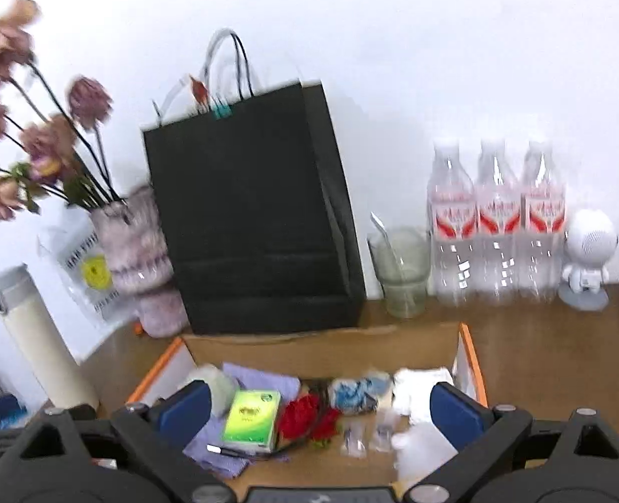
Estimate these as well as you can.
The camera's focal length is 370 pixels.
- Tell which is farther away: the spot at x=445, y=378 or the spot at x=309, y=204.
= spot at x=309, y=204
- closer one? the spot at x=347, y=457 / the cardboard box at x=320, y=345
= spot at x=347, y=457
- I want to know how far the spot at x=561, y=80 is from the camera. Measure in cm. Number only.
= 37.5
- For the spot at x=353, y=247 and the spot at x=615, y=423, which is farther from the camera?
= spot at x=353, y=247
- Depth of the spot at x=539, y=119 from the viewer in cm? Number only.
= 40.8
